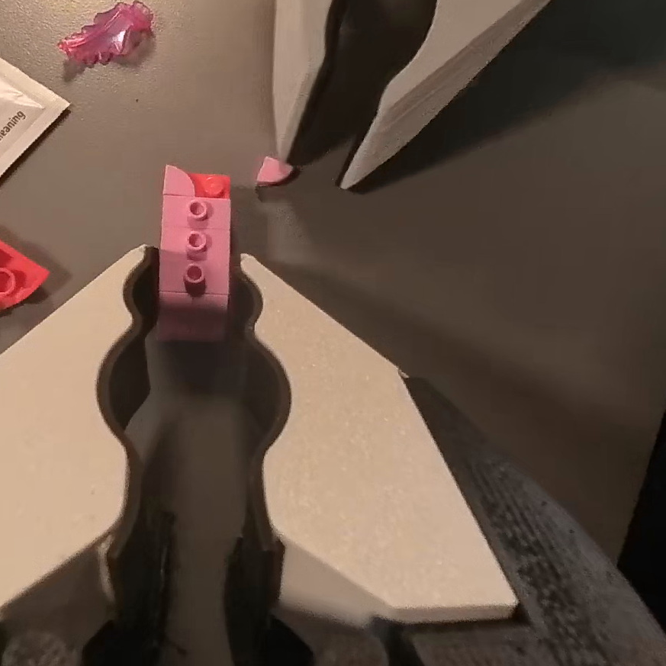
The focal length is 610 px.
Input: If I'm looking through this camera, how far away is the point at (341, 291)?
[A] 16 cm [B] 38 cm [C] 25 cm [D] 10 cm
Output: A
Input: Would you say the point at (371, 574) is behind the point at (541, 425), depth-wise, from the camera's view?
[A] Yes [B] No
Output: B
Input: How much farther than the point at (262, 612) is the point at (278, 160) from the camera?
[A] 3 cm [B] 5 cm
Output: A
